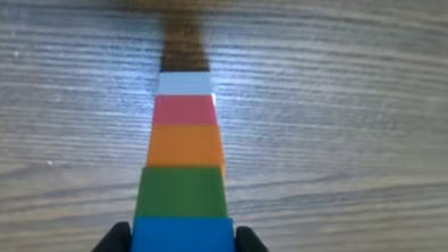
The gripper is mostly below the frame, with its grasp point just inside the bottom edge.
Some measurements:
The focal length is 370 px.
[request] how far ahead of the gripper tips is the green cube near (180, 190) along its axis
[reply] 8 millimetres.
